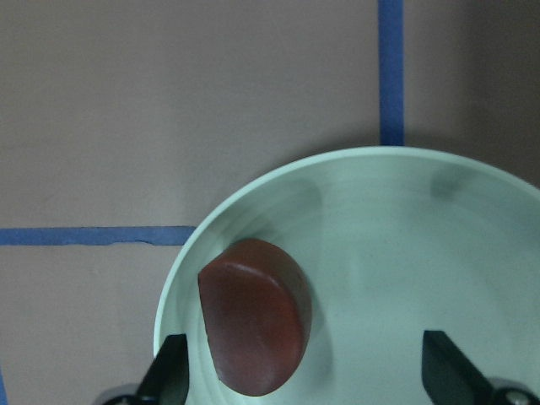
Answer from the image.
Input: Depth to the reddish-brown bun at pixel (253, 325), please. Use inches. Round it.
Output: I'd estimate 6 in.
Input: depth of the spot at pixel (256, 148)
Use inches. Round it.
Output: That's 7 in.
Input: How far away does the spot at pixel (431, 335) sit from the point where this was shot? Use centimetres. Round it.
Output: About 14 cm.
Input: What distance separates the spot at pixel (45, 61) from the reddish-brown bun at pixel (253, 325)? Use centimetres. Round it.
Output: ~16 cm
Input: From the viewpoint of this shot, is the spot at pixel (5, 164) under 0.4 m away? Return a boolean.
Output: true
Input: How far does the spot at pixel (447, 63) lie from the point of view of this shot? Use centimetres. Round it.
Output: That's 16 cm.
